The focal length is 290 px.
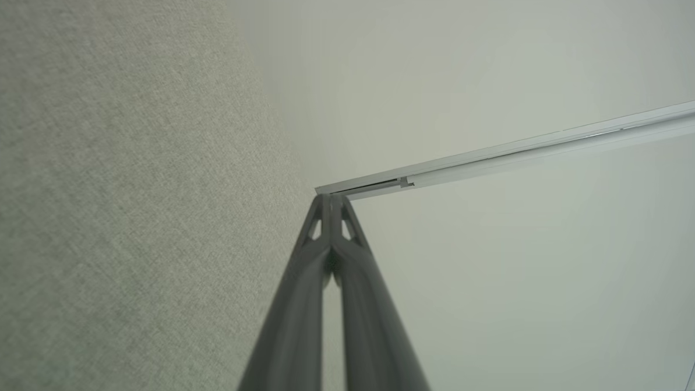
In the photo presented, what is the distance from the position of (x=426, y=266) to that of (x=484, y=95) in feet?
1.693

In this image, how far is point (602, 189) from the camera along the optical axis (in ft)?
2.259

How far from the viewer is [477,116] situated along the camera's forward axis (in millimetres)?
642

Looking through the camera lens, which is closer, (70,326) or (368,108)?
(70,326)

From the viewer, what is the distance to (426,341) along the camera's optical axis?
41.59 inches

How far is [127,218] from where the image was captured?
0.143 metres

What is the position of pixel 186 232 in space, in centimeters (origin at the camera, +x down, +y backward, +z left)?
(2.3, -17.8, 10.1)

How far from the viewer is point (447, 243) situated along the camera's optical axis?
83.4 centimetres

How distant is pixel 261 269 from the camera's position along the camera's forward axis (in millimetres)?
246

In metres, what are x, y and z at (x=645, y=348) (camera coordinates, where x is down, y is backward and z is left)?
(0.493, -0.899, -0.953)

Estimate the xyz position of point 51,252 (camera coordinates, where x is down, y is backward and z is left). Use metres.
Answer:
(0.024, -0.110, 0.122)

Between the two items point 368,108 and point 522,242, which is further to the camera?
point 522,242

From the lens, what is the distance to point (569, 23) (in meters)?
0.526

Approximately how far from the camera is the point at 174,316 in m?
0.159

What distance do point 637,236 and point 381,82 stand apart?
0.766m

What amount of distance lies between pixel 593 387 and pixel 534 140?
102.0 centimetres

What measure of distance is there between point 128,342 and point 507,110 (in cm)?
72.4

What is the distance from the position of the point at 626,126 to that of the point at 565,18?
0.940 ft

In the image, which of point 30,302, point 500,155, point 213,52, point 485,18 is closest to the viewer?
point 30,302

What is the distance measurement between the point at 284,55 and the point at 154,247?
0.577m

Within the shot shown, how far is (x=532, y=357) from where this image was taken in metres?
1.006

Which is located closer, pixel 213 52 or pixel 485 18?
pixel 213 52

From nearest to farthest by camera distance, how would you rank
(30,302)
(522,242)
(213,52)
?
(30,302) < (213,52) < (522,242)
